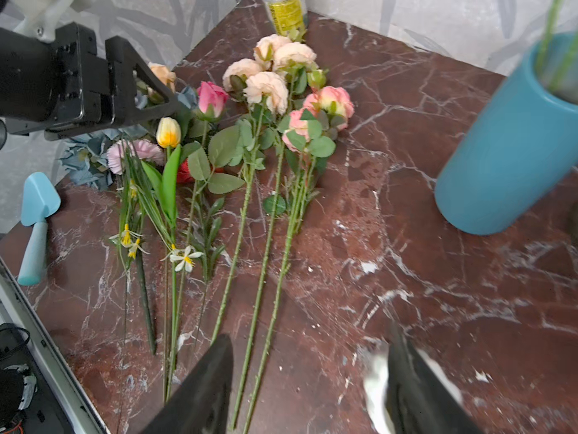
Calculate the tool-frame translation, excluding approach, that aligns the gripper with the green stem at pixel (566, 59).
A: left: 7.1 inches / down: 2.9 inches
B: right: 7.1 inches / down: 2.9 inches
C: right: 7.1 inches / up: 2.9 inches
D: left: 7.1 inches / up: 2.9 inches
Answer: C: right: 7.1 inches / up: 2.9 inches
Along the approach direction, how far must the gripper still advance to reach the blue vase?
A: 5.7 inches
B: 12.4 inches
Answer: A: 5.7 inches
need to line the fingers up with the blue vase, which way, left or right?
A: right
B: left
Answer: A: right
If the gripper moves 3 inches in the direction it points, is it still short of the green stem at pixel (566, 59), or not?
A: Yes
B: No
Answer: A: Yes
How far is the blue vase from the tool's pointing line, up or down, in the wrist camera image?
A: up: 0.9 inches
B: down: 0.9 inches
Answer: A: up: 0.9 inches
